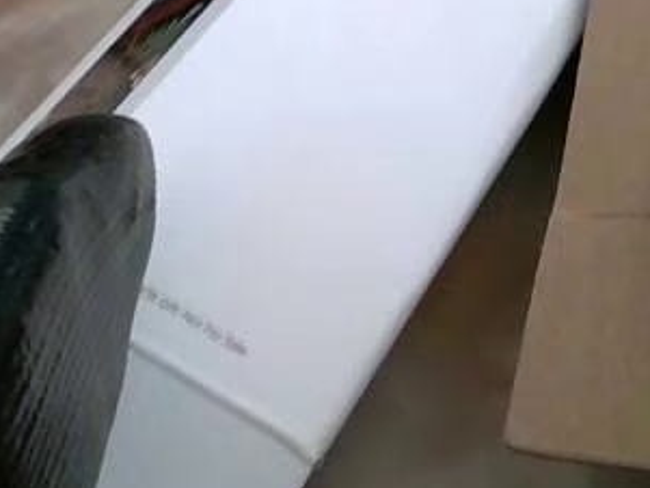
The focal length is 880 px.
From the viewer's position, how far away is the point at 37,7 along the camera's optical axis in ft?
0.962

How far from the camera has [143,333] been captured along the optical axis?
0.103 m

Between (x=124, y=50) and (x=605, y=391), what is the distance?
10.3cm

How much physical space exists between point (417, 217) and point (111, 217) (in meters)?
0.045

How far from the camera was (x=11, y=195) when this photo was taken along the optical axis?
0.070m

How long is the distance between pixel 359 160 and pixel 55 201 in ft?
0.181

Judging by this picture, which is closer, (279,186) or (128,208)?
(128,208)

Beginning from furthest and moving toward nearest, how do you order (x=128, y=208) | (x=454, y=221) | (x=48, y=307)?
(x=454, y=221) > (x=128, y=208) > (x=48, y=307)

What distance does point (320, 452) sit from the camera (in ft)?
0.329

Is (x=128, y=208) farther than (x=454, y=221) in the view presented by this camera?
No

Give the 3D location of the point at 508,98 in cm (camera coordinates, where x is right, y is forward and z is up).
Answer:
(2.5, 12.1, 2.0)

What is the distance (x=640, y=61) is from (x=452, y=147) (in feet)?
0.093

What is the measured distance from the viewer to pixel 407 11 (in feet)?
0.433

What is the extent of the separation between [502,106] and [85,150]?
0.062 metres

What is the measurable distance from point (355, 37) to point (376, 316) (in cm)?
4.6

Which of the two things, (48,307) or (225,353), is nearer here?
(48,307)

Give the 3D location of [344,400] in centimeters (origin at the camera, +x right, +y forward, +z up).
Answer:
(0.2, 10.2, -1.8)

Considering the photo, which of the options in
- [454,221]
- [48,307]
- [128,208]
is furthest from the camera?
[454,221]

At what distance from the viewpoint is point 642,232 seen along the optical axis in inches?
3.96

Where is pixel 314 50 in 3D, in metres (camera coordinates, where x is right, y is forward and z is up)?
(-0.002, 0.130, 0.029)

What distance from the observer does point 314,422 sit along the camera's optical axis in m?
0.100

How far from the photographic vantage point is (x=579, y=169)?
109 mm

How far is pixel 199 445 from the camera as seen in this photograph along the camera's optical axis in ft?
0.324
